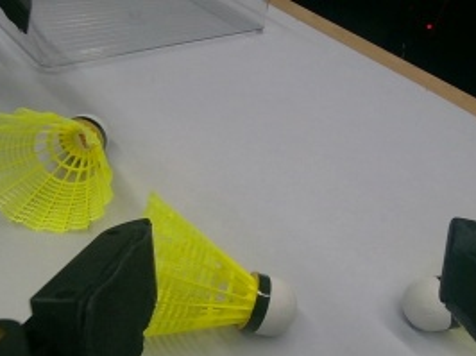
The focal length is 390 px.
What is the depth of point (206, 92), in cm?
33.4
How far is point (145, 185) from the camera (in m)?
0.240
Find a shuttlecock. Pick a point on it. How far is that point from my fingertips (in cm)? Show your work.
Where the fingertips would meet: pixel (294, 237), depth ~ 11.2 cm
Shuttlecock: pixel (42, 172), depth ~ 20.7 cm
Forward = object depth - fingertip depth = 20.7 - 11.2 = 9.5 cm
Right of the fingertips ~ -12.8 cm
Down from the fingertips ~ -2.9 cm
Straight-line distance = sqrt(forward**2 + right**2 + down**2) = sqrt(9.5**2 + (-12.8)**2 + (-2.9)**2) = 16.2 cm
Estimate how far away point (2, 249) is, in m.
0.191
